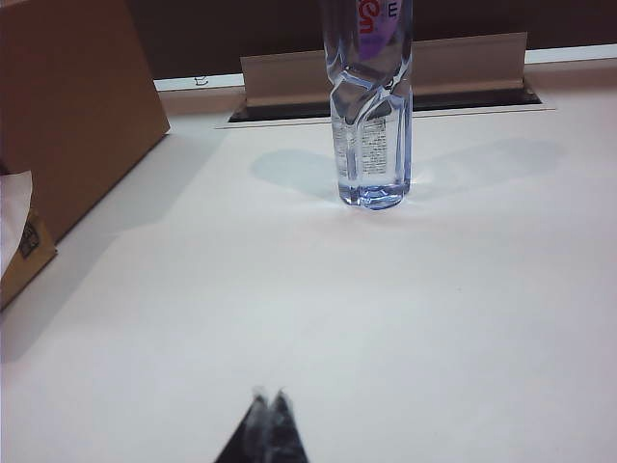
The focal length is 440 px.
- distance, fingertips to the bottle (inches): 10.2
